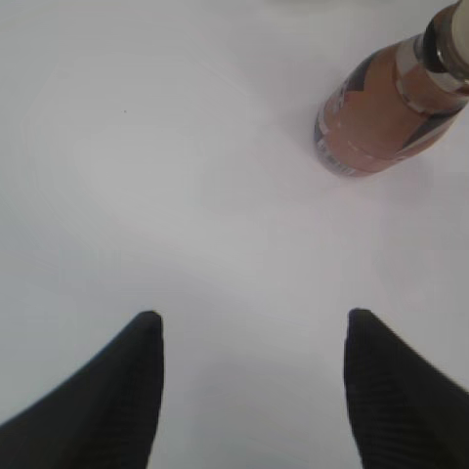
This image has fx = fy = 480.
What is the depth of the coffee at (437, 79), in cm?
20.8
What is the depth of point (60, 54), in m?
0.295
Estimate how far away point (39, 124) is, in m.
0.289
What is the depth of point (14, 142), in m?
0.286
